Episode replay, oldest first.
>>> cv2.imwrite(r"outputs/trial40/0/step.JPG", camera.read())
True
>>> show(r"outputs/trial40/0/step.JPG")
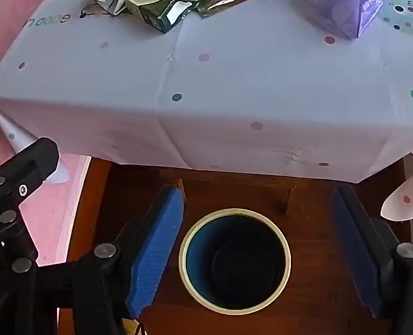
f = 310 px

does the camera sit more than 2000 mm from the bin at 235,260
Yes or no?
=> No.
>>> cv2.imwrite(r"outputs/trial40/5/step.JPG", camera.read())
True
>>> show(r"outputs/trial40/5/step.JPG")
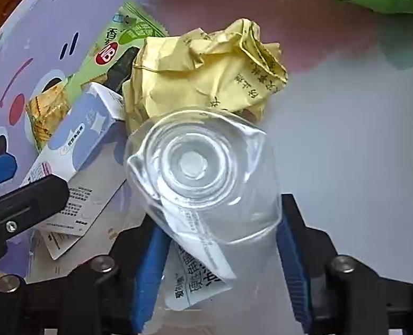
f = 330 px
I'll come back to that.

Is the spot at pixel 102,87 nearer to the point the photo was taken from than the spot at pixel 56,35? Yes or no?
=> Yes.
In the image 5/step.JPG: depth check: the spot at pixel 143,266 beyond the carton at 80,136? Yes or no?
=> No.
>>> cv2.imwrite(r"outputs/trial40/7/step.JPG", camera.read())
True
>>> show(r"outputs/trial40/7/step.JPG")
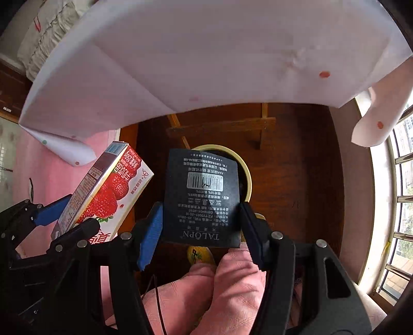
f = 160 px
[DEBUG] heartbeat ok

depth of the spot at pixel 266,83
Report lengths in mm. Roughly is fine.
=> Roughly 122 mm from the viewpoint.
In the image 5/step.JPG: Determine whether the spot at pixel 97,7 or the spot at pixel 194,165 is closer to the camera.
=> The spot at pixel 194,165 is the nearer one.
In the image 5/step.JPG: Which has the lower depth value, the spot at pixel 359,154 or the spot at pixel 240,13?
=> Closer: the spot at pixel 359,154
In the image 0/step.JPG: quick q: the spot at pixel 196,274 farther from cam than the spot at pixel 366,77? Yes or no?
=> Yes.
